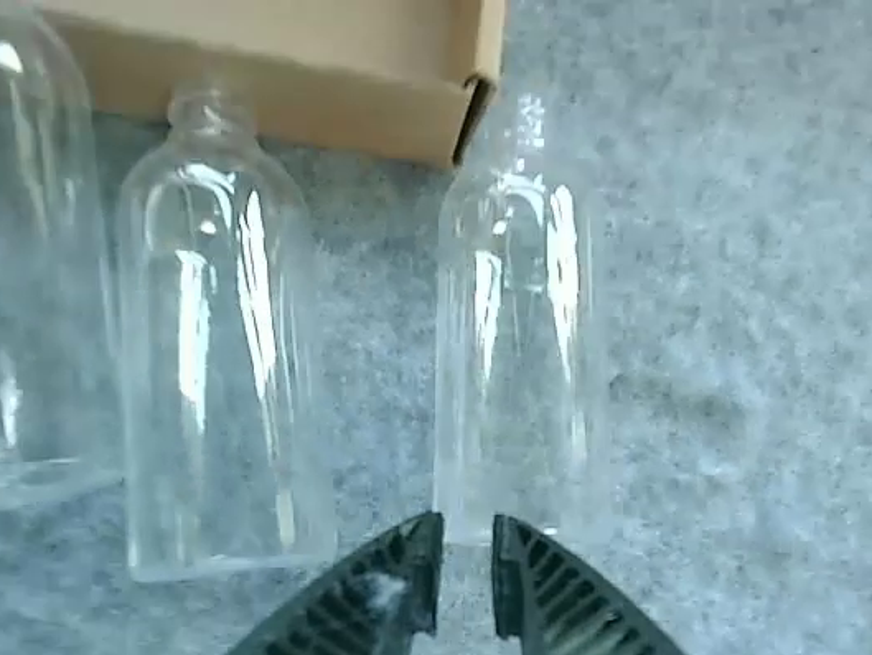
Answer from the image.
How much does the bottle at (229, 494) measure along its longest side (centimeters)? Around 11.6 centimetres, longest side.
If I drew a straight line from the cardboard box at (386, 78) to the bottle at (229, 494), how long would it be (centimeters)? They're about 10.4 centimetres apart.
